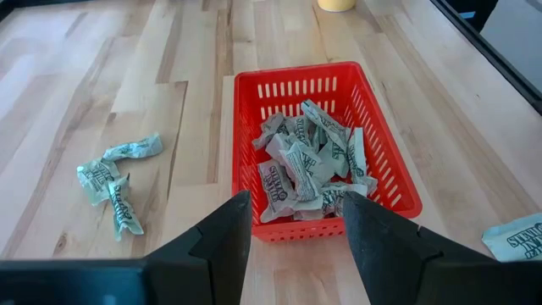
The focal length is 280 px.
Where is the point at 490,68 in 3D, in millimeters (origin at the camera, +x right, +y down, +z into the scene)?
(260, -105, 324)

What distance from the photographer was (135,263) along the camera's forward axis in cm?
3.5

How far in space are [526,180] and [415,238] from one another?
24.2 centimetres

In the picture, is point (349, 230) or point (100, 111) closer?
point (349, 230)

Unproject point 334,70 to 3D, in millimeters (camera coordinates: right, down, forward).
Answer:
(56, -78, 251)

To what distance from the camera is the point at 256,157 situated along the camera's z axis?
245 mm

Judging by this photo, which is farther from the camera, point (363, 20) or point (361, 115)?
point (363, 20)

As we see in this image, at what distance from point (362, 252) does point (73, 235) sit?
0.24 meters

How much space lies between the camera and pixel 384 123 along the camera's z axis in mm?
204

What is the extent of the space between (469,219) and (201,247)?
0.747 ft

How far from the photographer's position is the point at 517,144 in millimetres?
253

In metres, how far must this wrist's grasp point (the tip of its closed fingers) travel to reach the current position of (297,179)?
0.10

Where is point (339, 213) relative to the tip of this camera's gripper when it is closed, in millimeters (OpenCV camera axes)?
(37, 23, 86)

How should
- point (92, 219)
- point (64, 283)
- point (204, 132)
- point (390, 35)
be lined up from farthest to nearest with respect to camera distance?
1. point (390, 35)
2. point (204, 132)
3. point (92, 219)
4. point (64, 283)

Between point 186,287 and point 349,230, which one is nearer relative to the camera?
point 186,287

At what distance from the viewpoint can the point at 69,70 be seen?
0.38 metres

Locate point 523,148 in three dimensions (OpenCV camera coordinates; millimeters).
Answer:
(231, -6, 250)

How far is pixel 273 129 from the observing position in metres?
0.25

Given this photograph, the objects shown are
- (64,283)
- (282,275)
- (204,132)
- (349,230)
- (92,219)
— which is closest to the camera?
(64,283)

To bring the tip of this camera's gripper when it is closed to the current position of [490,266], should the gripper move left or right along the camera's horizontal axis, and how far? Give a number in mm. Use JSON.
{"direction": "right", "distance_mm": 24}

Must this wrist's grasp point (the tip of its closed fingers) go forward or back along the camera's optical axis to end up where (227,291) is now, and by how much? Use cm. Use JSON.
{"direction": "back", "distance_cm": 3.8}

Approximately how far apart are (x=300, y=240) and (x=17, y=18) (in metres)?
0.64

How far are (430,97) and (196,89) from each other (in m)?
0.27

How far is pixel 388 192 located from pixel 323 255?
66 millimetres

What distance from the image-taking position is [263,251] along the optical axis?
20.8 cm

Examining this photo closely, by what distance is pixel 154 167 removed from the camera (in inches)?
10.41

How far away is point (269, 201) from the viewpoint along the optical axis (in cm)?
22.3
